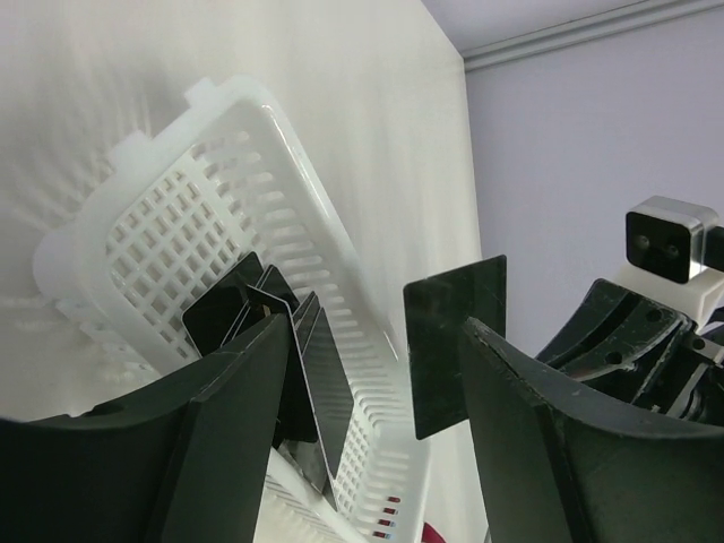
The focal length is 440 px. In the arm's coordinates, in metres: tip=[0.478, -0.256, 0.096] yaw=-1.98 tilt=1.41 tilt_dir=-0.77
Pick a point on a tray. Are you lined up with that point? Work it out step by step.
Tray: pixel (215, 170)
Going straight down, the gripper lands at: (205, 342)
Gap right in the picture ≈ -0.014 m, after correcting for the viewing angle (in raw pixels, the point is right of the landing spot)
Gap up in the picture ≈ 0.070 m
Picture right, in the arm's axes = (cos(yaw), sin(yaw)) = (cos(-1.98), sin(-1.98)) = (-0.398, -0.917)
Picture up, in the arm's axes = (-sin(yaw), cos(yaw)) = (0.917, -0.398)
Move = gap right × picture right + gap up × picture up = -0.014 × (-0.398, -0.917) + 0.070 × (0.917, -0.398) = (0.070, -0.015) m
New position = tip + move = (0.478, -0.256) + (0.070, -0.015) = (0.548, -0.271) m
Length of the move = √(0.070² + (-0.015)²) = 0.072 m
Lined up (within 0.02 m)? 0.072 ≥ 0.02, so no
